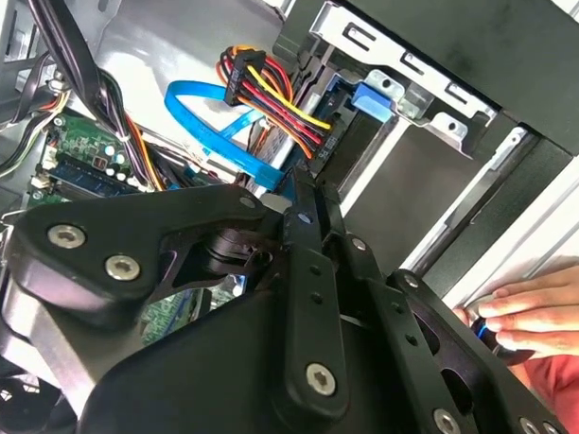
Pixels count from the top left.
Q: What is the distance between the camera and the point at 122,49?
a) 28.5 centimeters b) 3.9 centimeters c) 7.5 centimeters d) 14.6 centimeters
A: a
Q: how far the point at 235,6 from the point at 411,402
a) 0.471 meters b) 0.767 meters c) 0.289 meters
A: c
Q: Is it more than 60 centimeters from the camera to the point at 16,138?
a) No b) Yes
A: a
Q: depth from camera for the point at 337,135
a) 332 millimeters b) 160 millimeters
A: b
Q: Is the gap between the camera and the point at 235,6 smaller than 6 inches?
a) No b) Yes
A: a
